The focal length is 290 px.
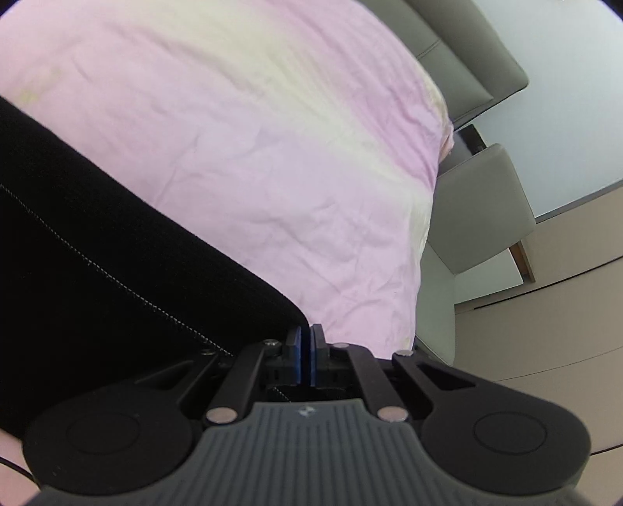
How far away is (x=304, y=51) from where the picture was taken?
44.9 centimetres

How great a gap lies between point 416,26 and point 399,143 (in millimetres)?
536

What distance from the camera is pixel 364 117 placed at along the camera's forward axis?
56.0 centimetres

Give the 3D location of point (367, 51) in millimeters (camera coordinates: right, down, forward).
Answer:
(134, -503, 553)

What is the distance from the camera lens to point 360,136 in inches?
20.99

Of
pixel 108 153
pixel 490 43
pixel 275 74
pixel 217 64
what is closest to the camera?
pixel 108 153

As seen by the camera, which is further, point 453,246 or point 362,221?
point 453,246

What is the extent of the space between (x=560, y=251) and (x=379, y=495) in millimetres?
1699

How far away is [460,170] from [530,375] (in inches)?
38.29

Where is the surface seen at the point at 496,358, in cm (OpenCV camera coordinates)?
(90.6, 47.1, 116.0)

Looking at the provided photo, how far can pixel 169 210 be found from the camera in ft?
0.775

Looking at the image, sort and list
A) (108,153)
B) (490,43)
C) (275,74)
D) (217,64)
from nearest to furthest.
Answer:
(108,153) < (217,64) < (275,74) < (490,43)

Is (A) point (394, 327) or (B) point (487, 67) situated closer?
(A) point (394, 327)

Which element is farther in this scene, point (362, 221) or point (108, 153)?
point (362, 221)

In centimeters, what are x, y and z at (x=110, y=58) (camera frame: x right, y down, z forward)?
(-24.7, -25.0, 22.5)

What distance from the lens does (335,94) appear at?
499mm

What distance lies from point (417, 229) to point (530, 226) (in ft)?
2.307

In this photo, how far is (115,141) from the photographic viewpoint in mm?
220

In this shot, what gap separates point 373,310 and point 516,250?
3.745 ft

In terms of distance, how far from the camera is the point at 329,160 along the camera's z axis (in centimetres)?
38.6

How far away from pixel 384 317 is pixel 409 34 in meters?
0.936

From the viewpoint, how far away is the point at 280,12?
427 millimetres

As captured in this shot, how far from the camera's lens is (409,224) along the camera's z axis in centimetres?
47.8
